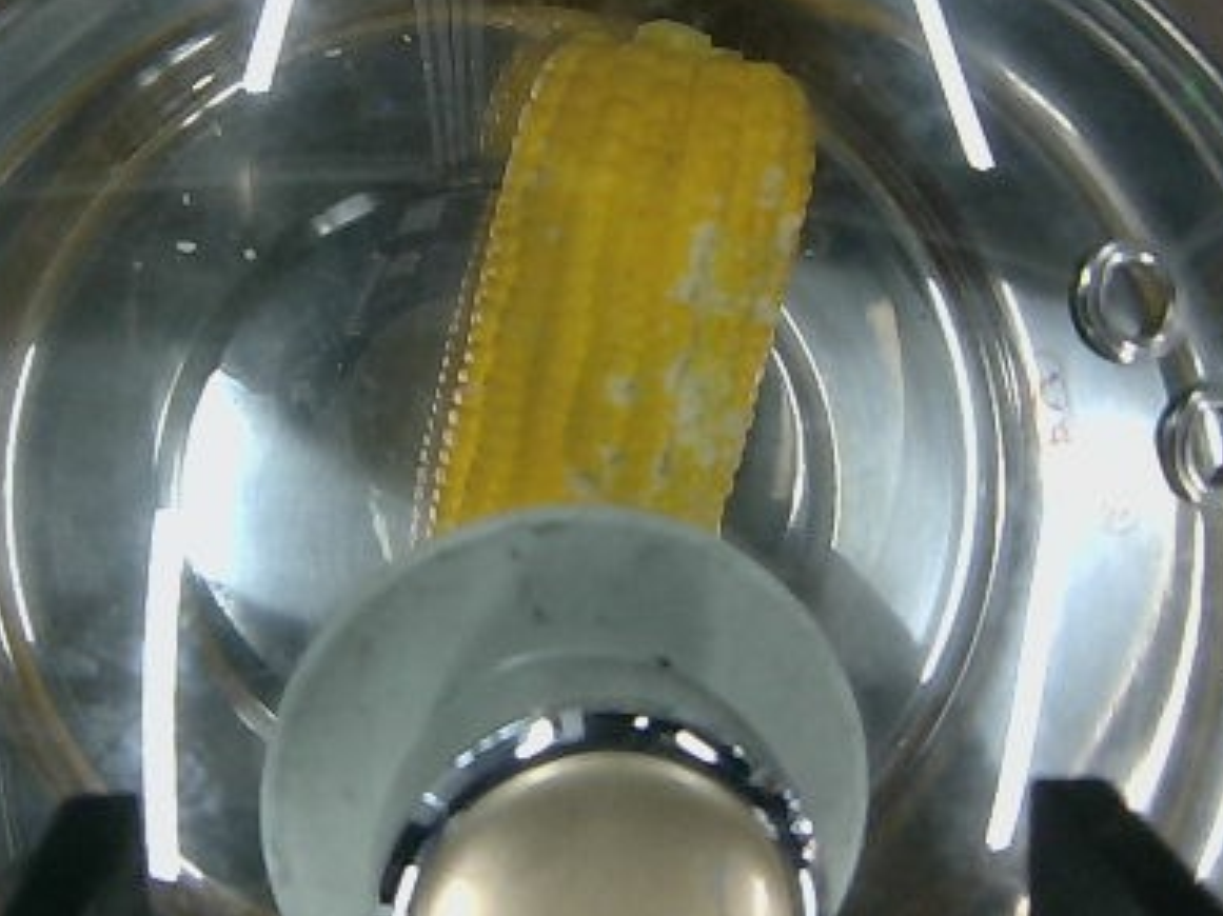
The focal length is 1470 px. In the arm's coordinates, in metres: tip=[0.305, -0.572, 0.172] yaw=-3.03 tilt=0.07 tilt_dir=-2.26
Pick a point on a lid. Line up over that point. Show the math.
Lid: at (52, 405)
Spot straight below the gripper: (576, 816)
Offset right in the picture: about -0.082 m
Offset up in the picture: about 0.031 m
Picture right, in the arm's axes = (cos(yaw), sin(yaw)) = (cos(-3.03), sin(-3.03)) = (-0.994, -0.111)
Picture up, in the arm's axes = (-sin(yaw), cos(yaw)) = (0.111, -0.994)
Move = offset right * picture right + offset up * picture up = -0.082 * (-0.994, -0.111) + 0.031 * (0.111, -0.994) = (0.085, -0.022) m
Goal = tip + move = (0.305, -0.572) + (0.085, -0.022) = (0.390, -0.594) m
Distance to move = sqrt(0.085^2 + (-0.022)^2) = 0.088 m
Lined up to begin with (within 0.02 m)? 0.088 >= 0.02, so no
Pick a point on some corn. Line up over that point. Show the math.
Corn: at (646, 216)
Spot straight below the gripper: (576, 816)
Offset right in the picture: about 0.021 m
Offset up in the picture: about 0.064 m
Picture right, in the arm's axes = (cos(yaw), sin(yaw)) = (cos(-3.03), sin(-3.03)) = (-0.994, -0.111)
Picture up, in the arm's axes = (-sin(yaw), cos(yaw)) = (0.111, -0.994)
Move = offset right * picture right + offset up * picture up = 0.021 * (-0.994, -0.111) + 0.064 * (0.111, -0.994) = (-0.014, -0.066) m
Goal = tip + move = (0.305, -0.572) + (-0.014, -0.066) = (0.291, -0.638) m
Distance to move = sqrt((-0.014)^2 + (-0.066)^2) = 0.067 m
Lined up to begin with (within 0.02 m)? 0.067 >= 0.02, so no
